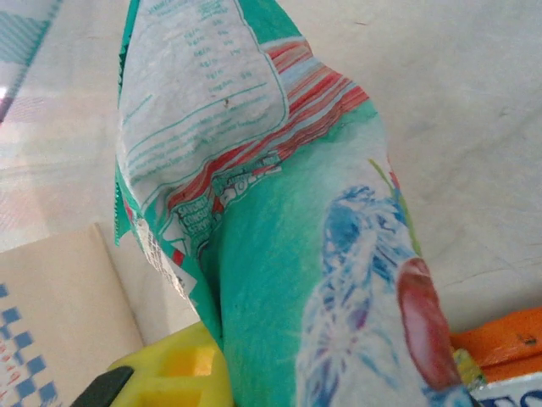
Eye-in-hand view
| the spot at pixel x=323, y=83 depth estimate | 7 centimeters. |
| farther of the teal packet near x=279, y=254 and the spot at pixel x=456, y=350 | The spot at pixel x=456, y=350. |
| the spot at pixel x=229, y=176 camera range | 7 centimeters. |
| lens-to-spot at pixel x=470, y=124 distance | 15 centimeters. |
